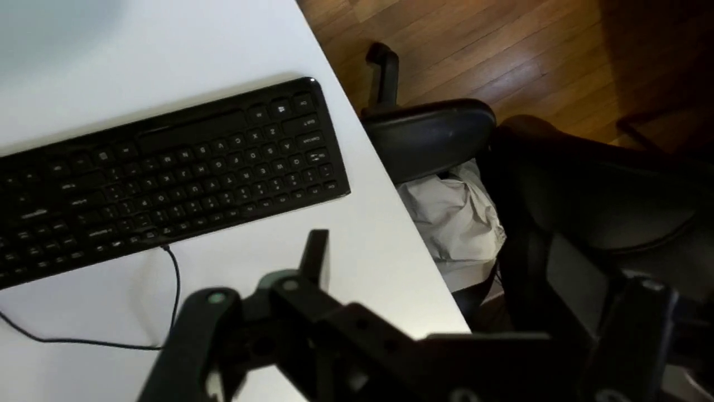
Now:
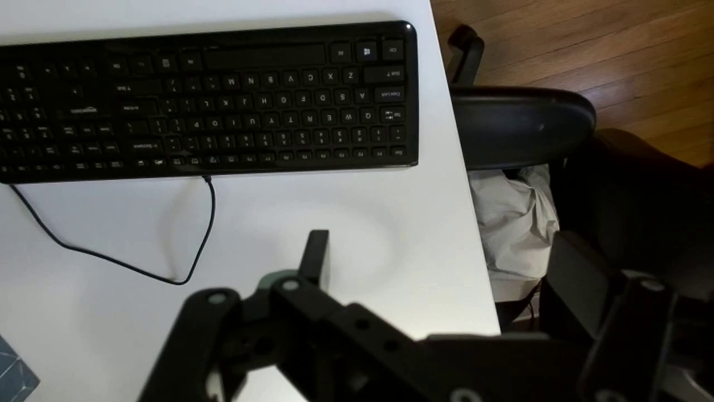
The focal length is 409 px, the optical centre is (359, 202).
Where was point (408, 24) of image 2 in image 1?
[311, 78]
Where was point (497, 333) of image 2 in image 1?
[459, 318]
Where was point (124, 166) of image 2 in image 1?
[84, 254]
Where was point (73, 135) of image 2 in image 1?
[29, 238]
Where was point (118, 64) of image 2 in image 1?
[59, 166]
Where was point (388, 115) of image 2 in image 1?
[314, 157]
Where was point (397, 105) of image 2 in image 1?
[319, 147]
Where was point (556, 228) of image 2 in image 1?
[493, 211]
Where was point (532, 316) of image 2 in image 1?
[499, 294]
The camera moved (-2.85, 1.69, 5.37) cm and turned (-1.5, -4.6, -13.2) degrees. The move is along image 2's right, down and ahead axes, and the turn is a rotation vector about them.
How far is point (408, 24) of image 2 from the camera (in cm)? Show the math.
In image 1: (311, 78)
Lens distortion: small
With the camera's turn undone = (311, 78) rotated by (1.5, 4.6, 13.2) degrees = (374, 63)
Shift in y = 63 − 24 = 39 px
Pixels from centre = 63 − 202 = -139 px
Depth = (focal length × move down − pixels from centre × move ahead) ÷ shift = (409 × 1.69 − (-139) × 5.37) ÷ 39 = (691.21 − (-746.43)) ÷ 39 = 1437.64 ÷ 39 = 36.9 cm
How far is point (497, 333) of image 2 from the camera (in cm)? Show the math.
In image 1: (459, 318)
Lens distortion: small
With the camera's turn undone = (459, 318) rotated by (1.5, 4.6, 13.2) degrees = (465, 333)
Shift in x = 465 − 497 = -32 px
Pixels from centre = 465 − 359 = 106 px
Depth = (focal length × move right − pixels from centre × move ahead) ÷ shift = (409 × (-2.85) − 106 × 5.37) ÷ (-32) = (-1165.65 − 569.22) ÷ (-32) = -1734.87 ÷ (-32) = 54.2 cm
